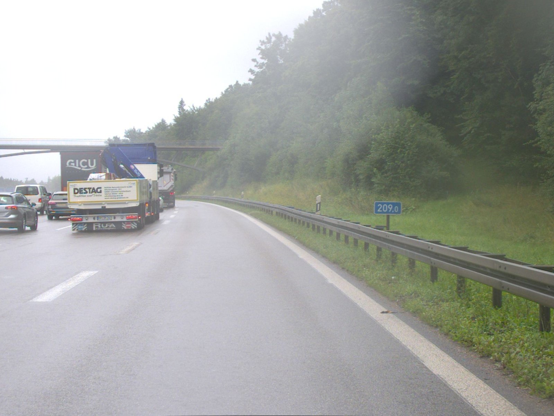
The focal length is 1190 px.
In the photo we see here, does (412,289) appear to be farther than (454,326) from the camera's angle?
Yes

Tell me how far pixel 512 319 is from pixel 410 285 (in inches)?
188

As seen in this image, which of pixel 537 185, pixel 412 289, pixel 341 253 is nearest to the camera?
pixel 412 289

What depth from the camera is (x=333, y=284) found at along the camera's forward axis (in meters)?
18.9

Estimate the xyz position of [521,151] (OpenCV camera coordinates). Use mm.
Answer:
(12352, -2820, 60168)

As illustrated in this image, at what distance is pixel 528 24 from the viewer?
5349 centimetres

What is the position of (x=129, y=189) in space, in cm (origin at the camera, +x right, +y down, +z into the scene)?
(-528, -66, 4239)

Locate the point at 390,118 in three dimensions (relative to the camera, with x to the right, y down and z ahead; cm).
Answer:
(619, -483, 6487)

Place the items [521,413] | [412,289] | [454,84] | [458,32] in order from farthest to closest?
[454,84]
[458,32]
[412,289]
[521,413]

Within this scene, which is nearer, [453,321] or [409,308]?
[453,321]

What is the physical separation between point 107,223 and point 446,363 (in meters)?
33.1

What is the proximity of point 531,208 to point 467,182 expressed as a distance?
36.7ft

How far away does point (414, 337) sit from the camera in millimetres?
12066

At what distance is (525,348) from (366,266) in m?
11.3

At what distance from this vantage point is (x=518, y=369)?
964cm

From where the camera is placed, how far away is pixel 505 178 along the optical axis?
61.2 metres

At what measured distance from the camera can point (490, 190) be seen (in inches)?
2295

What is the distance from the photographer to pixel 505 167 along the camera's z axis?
6463cm

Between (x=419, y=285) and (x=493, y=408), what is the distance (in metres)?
8.57

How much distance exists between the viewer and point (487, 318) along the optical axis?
12.8 metres

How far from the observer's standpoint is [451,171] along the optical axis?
186 feet

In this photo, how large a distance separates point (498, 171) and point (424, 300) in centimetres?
5026

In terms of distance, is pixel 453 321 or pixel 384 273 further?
pixel 384 273
